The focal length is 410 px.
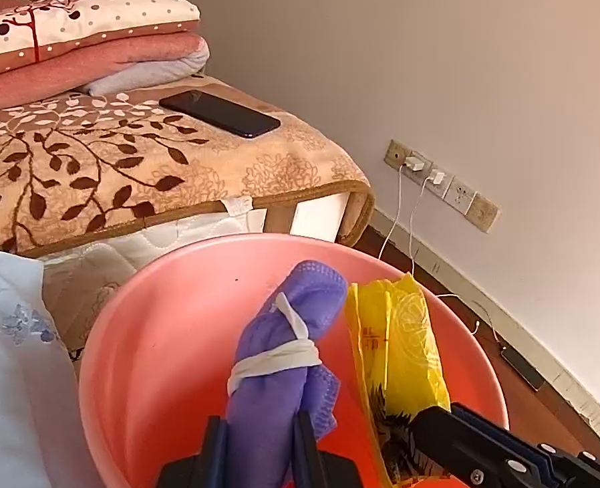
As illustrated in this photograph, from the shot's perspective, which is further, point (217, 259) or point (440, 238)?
point (440, 238)

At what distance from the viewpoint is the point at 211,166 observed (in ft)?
1.34

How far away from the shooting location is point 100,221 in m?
0.33

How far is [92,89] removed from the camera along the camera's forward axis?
1.675ft

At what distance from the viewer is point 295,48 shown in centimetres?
155.5

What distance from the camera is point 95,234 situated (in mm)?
334

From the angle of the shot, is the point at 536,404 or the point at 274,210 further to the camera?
the point at 536,404

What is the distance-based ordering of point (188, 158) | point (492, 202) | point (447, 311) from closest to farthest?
point (447, 311), point (188, 158), point (492, 202)

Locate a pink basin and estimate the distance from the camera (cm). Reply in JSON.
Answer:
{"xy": [150, 360], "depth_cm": 23.1}

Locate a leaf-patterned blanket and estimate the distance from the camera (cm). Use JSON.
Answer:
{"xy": [43, 181], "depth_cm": 31.5}

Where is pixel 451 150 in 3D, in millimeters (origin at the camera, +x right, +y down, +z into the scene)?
(466, -300, 1195)

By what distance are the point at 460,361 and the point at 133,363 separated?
0.641 ft

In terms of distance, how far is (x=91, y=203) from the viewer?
1.087 feet

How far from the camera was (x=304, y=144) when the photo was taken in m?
0.50

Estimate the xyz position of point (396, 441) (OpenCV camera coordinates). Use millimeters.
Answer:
(39, 73, 141)

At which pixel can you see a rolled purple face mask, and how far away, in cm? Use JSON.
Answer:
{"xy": [280, 368], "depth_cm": 12.4}

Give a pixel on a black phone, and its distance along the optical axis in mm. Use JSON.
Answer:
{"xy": [220, 114], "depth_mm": 495}

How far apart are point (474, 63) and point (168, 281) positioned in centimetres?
117.7

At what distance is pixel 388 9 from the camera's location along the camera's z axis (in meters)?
1.22

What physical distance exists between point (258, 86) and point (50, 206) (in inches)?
63.35
